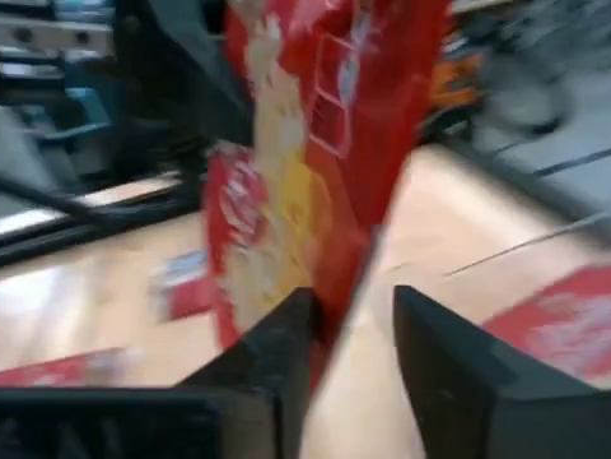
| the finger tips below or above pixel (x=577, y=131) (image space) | below |
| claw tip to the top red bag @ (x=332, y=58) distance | 6 cm |
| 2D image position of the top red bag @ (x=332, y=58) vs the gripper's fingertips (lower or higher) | higher |
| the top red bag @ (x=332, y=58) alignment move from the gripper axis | left by 1 cm / up by 6 cm |
